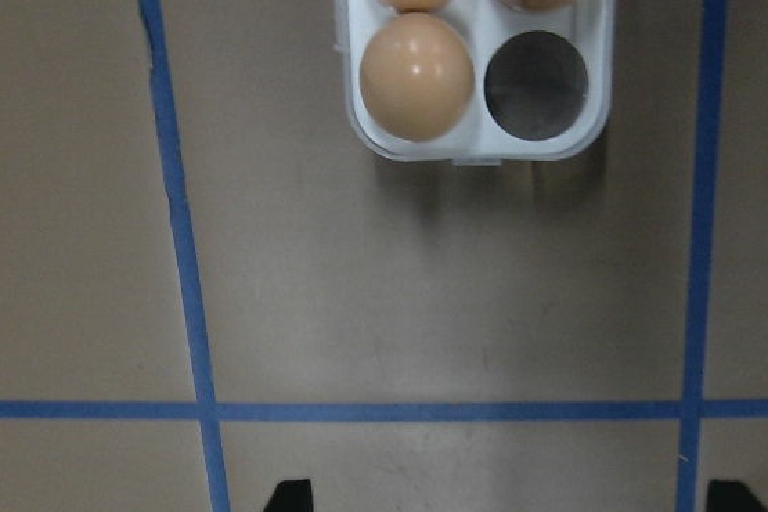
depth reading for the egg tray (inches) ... 10
